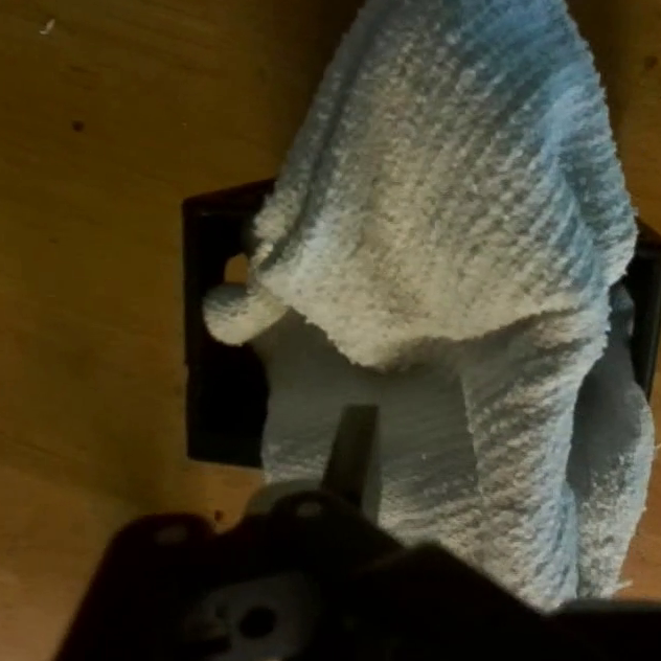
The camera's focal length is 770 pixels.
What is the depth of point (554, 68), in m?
0.18
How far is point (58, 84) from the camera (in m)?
0.34
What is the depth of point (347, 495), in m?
0.13
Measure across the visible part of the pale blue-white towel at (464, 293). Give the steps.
Physical size ≈ 11.4 cm
Endpoints: (255, 344), (634, 252)
Size in pixels = sqrt((634 - 255)^2 + (344 - 252)^2) = 390 px
